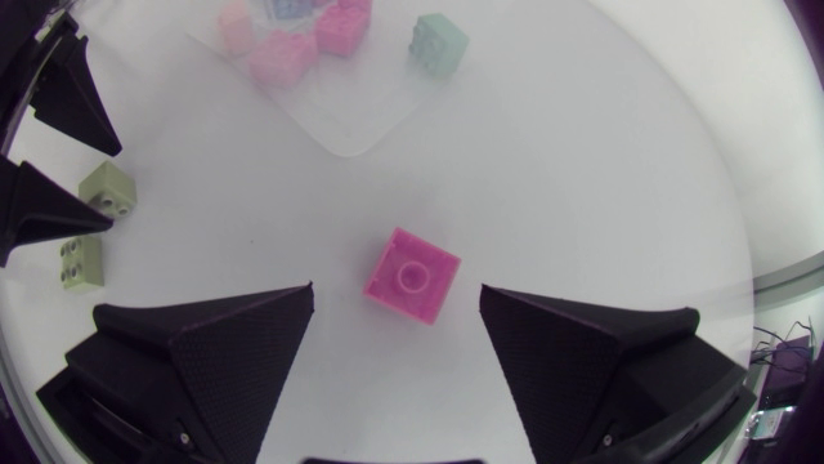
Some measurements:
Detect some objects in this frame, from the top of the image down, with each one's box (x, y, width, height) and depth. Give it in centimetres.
- pink toy block: [218, 0, 38, 55], 13.8 cm
- clear plastic tray: [187, 0, 325, 157], 16.3 cm
- bright pink toy block: [315, 5, 53, 52], 15.6 cm
- teal toy block: [409, 13, 61, 64], 15.5 cm
- bright pink toy block: [248, 31, 70, 57], 14.4 cm
- bright pink toy block: [363, 228, 98, 97], 11.8 cm

